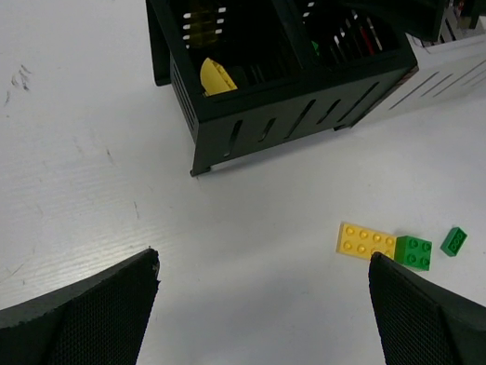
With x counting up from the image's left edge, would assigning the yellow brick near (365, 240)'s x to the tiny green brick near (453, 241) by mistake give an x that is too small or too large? too small
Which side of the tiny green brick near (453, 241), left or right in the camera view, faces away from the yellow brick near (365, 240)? right
